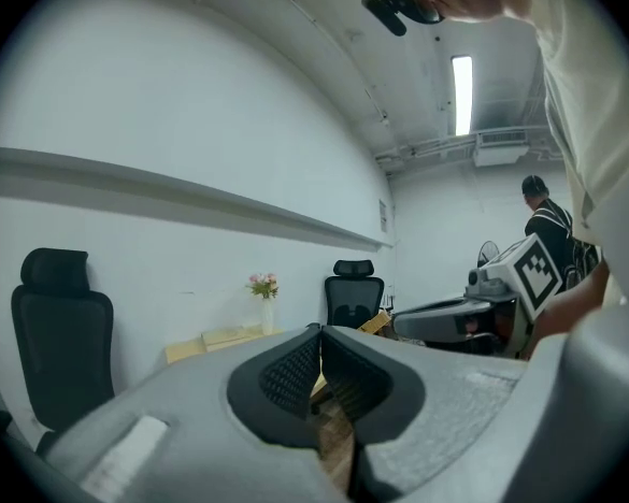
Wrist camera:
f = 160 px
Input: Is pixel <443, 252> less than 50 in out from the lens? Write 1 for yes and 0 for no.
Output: 0
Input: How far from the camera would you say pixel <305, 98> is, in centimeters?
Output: That's 123.2 cm.
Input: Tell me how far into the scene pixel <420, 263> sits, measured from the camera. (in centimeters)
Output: It's 287.0 cm away.
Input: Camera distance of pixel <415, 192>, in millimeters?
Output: I'd estimate 3003 mm.
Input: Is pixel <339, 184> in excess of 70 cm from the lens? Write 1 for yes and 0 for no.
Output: 1
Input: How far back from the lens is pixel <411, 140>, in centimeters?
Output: 221.5 cm.
